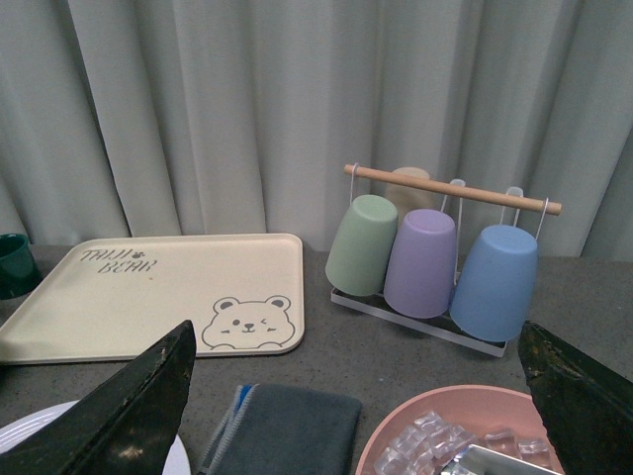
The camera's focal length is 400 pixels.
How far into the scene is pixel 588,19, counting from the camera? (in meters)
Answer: 0.510
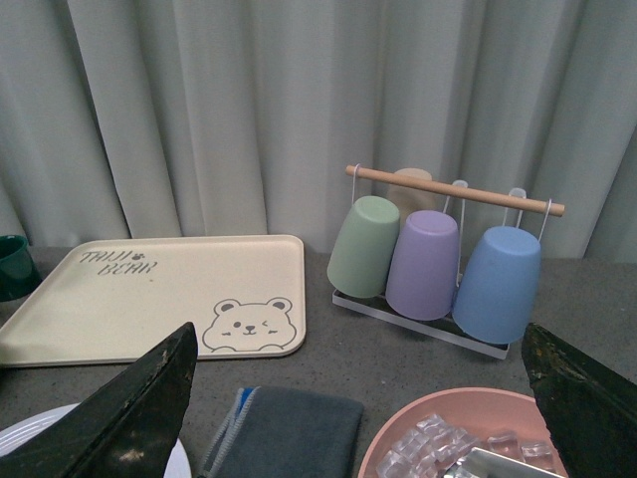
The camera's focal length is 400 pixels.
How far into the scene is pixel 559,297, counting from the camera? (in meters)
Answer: 0.569
